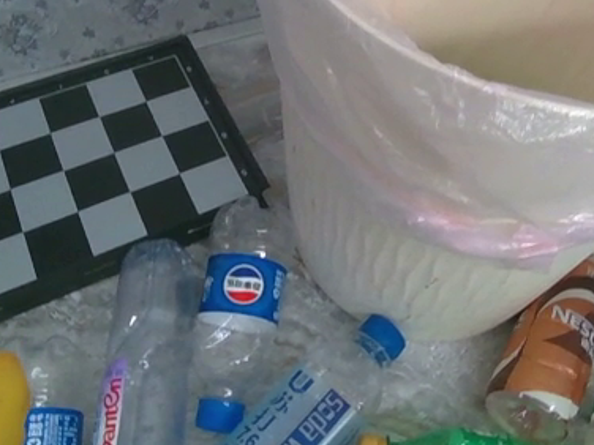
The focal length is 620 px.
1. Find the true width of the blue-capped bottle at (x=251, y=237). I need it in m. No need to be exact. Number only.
0.05
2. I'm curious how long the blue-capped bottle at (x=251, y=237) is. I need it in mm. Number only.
150
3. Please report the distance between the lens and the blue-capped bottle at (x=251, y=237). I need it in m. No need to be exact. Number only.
0.44
